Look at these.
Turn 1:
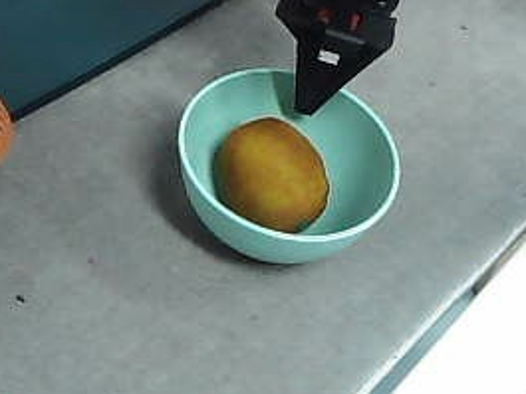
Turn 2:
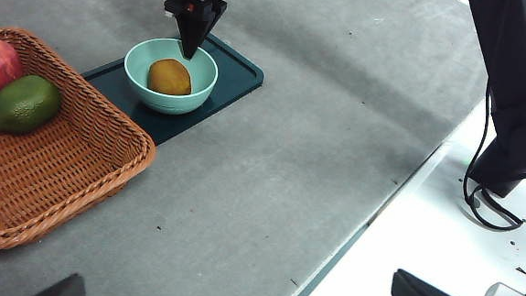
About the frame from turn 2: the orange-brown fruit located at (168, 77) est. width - 55 mm
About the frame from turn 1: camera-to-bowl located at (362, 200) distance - 492 mm
